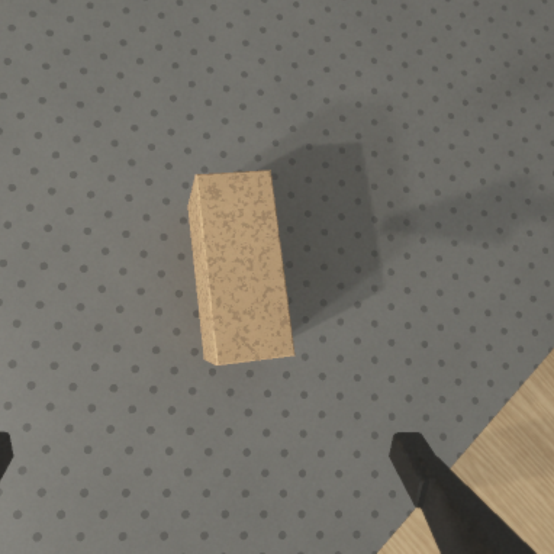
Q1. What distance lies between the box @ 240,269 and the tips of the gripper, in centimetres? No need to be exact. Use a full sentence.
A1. The box @ 240,269 lies roughly 11 cm from the fingertips.

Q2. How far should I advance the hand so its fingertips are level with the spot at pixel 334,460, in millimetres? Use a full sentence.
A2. Depth-wise, along the approach, the spot at pixel 334,460 lies in front of the fingers by 112 mm.

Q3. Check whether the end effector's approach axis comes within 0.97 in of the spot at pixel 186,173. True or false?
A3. False.

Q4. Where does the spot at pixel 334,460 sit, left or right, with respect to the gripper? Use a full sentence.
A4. Relative to my fingers, the spot at pixel 334,460 is on my right.

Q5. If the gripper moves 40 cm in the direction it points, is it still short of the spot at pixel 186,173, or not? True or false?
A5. False.

